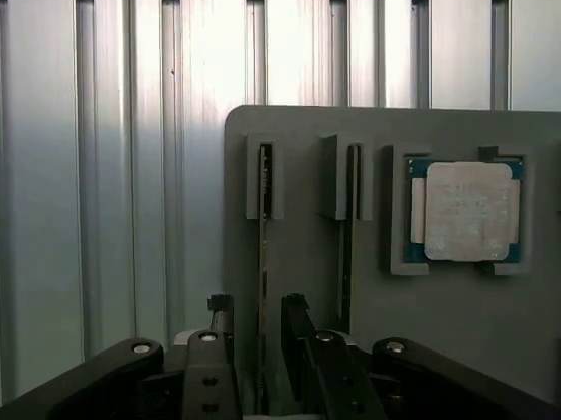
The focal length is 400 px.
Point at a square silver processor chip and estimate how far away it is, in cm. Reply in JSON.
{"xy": [470, 193], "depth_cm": 17.0}
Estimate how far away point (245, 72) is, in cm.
18.7
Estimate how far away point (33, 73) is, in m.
0.183
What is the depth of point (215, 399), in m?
0.077
